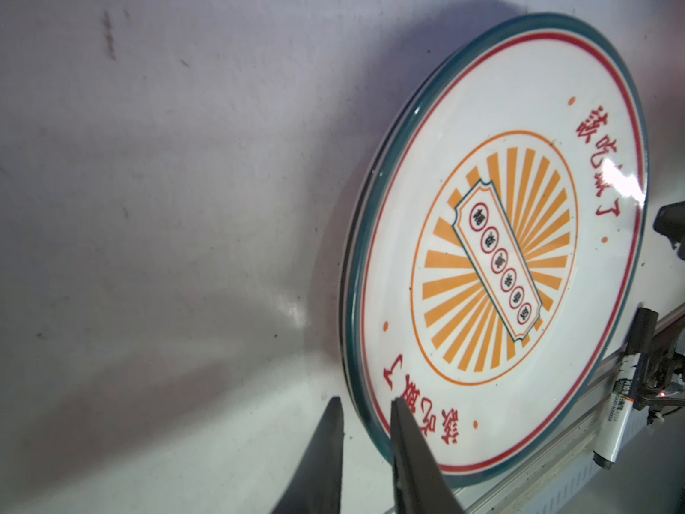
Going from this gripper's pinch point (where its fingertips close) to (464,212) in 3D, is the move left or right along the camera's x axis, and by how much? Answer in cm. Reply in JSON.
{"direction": "right", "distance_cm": 4.7}

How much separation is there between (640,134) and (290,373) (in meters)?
0.207

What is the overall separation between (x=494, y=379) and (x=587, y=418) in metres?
0.187

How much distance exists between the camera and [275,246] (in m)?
0.105

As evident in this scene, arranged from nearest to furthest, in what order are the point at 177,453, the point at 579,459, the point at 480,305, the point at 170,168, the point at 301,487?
1. the point at 301,487
2. the point at 170,168
3. the point at 177,453
4. the point at 480,305
5. the point at 579,459

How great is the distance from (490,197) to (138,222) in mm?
134

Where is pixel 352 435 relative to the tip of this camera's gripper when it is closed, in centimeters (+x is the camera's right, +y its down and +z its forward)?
(-0.2, 3.2, 4.6)

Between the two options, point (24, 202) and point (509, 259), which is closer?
point (24, 202)

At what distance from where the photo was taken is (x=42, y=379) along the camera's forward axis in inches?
3.51

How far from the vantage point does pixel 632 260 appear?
0.165 meters

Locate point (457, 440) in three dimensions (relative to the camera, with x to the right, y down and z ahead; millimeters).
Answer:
(58, 86, 142)

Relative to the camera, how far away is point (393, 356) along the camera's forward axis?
11.7 cm

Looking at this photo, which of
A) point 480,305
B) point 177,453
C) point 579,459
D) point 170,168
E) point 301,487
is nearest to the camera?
point 301,487

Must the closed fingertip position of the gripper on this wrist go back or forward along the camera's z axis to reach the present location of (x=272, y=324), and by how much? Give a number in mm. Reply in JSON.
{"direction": "forward", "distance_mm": 18}

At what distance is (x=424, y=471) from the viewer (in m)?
0.063

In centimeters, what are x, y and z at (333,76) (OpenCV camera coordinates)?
(-0.3, -5.8, 9.9)

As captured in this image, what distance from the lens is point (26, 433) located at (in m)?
0.091

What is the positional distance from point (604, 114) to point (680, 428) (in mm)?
572

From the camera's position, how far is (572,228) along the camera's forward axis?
15.9 centimetres

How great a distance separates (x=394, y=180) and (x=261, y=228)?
4.8cm

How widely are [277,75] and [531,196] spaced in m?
0.129

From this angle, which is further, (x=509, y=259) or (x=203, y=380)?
(x=509, y=259)

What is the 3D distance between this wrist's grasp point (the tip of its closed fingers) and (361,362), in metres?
0.016

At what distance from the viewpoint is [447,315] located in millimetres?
132

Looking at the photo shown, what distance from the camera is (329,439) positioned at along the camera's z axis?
75 mm

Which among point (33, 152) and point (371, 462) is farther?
point (371, 462)

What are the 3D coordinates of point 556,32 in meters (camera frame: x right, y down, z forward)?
(0.080, -0.078, 0.099)
